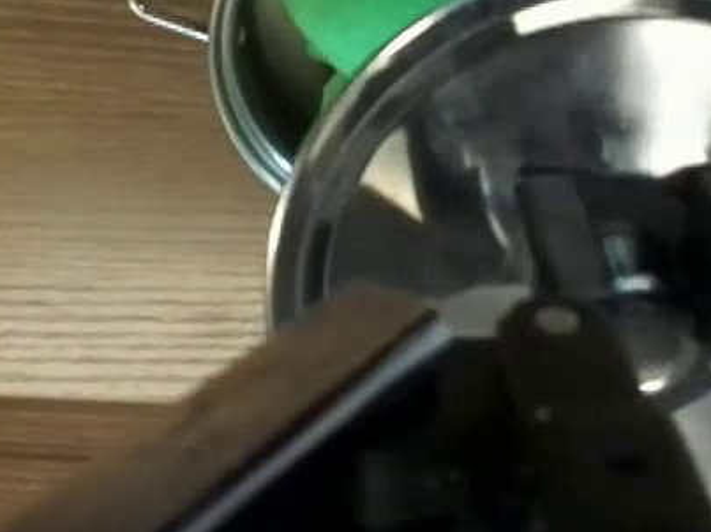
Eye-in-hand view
Can you tell how far the spot at pixel x=145, y=206 is from the camera? Answer in a sentence.
Relative to the camera, the spot at pixel x=145, y=206 sits at a depth of 34.6 centimeters.
Depth reading at the pot at x=235, y=73? Answer in a sentence.
The pot at x=235, y=73 sits 29.7 centimeters from the camera.
Distance of the spot at pixel x=177, y=506 relative to the pot at x=235, y=73? Answer in a sentence.
Measured point to point, the pot at x=235, y=73 and the spot at pixel x=177, y=506 are 20.6 centimeters apart.
hey which is further back, the spot at pixel x=9, y=448 or the spot at pixel x=634, y=22
Answer in a sentence.
Measured from the camera, the farther of the spot at pixel x=9, y=448 and the spot at pixel x=634, y=22 is the spot at pixel x=9, y=448.
What depth would a depth sensor at the camera report for the spot at pixel x=415, y=321? Answer in a sentence.
The camera is separated from the spot at pixel x=415, y=321 by 12.5 centimeters.
When you look at this photo, can you tell me which of the two, the spot at pixel x=177, y=506 or the spot at pixel x=159, y=295, is positioned farther away from the camera that took it? Answer in a sentence.
Of the spot at pixel x=177, y=506 and the spot at pixel x=159, y=295, the camera is farther from the spot at pixel x=159, y=295.
depth from camera for the spot at pixel x=110, y=187
Answer in a sentence.
From the viewpoint of this photo, the spot at pixel x=110, y=187 is 34.2 centimeters away.
How distant is the spot at pixel x=9, y=448 from the spot at pixel x=634, y=22? Answer in a sentence.
The spot at pixel x=634, y=22 and the spot at pixel x=9, y=448 are 28.3 centimeters apart.
